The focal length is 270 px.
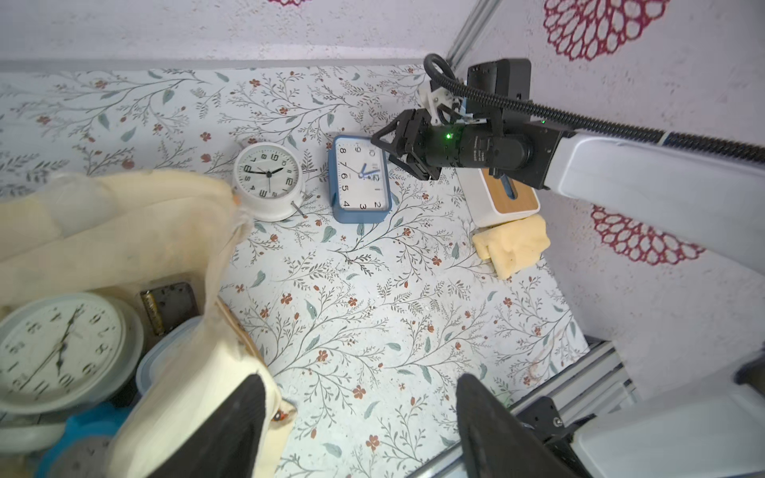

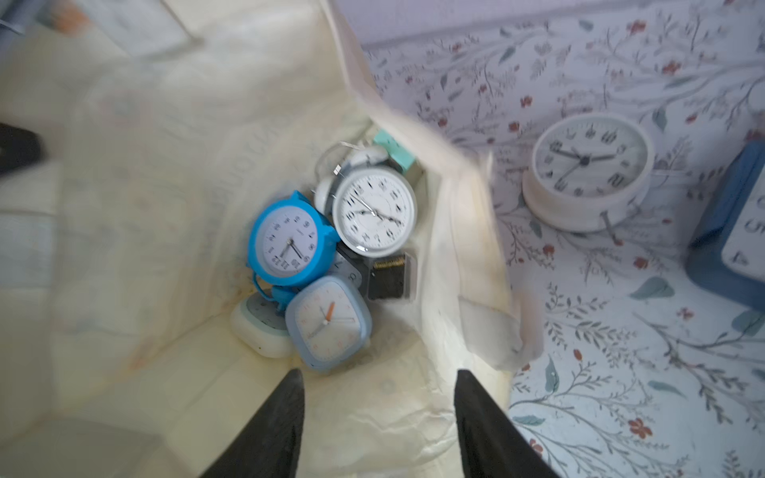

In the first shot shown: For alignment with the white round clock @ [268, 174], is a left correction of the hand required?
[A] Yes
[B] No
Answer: A
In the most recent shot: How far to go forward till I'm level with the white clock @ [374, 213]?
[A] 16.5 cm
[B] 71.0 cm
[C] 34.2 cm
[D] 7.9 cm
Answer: A
